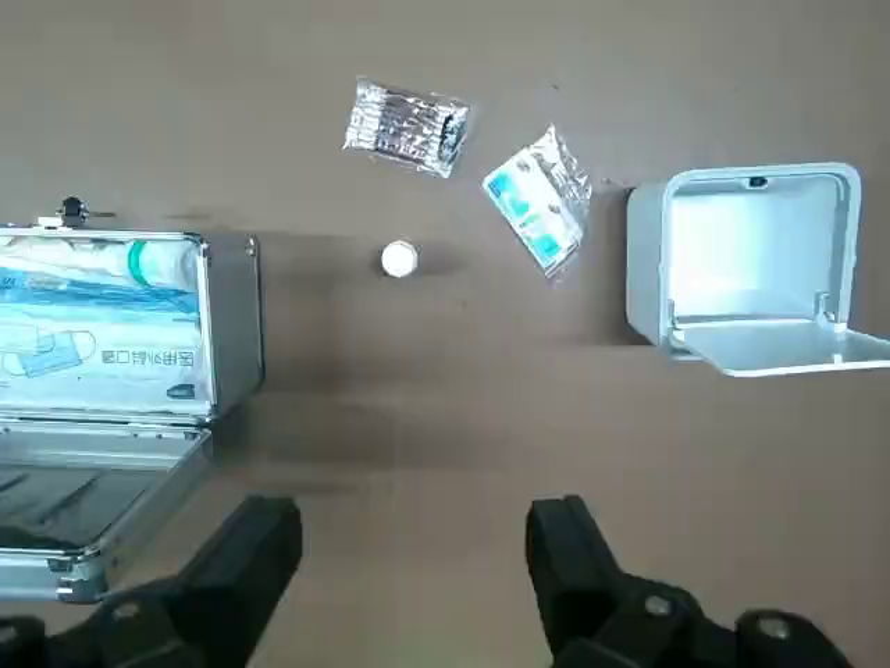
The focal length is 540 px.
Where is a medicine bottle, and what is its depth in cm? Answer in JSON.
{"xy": [398, 259], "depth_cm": 47.4}
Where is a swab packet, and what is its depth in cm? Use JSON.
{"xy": [408, 125], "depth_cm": 50.9}
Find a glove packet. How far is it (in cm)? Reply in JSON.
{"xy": [541, 203], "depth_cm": 52.0}
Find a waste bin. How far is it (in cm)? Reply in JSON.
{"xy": [651, 265], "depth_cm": 44.4}
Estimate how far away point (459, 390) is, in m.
0.563
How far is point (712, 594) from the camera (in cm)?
60.6
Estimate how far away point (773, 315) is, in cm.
49.0
